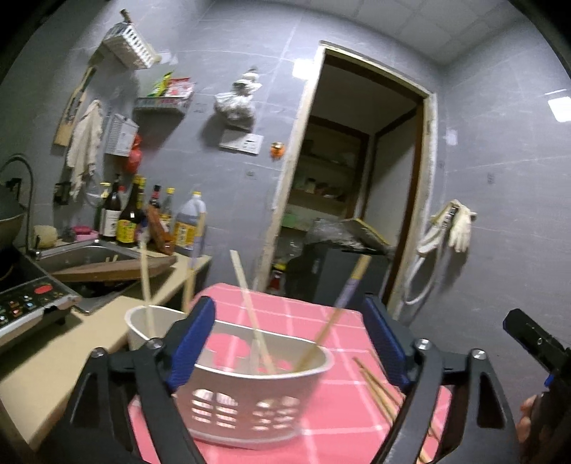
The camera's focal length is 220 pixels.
[request] How much more distant than the spot at pixel (x=388, y=303) is the open doorway at (x=357, y=200) in millimetres?
[reply] ~1062 millimeters.
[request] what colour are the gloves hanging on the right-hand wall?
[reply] they're a creamy white.
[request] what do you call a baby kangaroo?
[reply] a joey
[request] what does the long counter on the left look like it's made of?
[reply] wood, by the look of it
[request] The white slotted utensil basket at (x=250, y=403) is how far from the camera in millimetres?
[reply] ~141 millimeters.
[request] Looking at this photo, what's the depth of the spot at pixel (x=315, y=279) in millimetres?
[reply] ~1379 millimeters.
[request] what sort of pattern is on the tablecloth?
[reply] it has pink and white checks.
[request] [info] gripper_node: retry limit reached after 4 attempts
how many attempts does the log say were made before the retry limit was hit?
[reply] the log says 4 attempts were made.
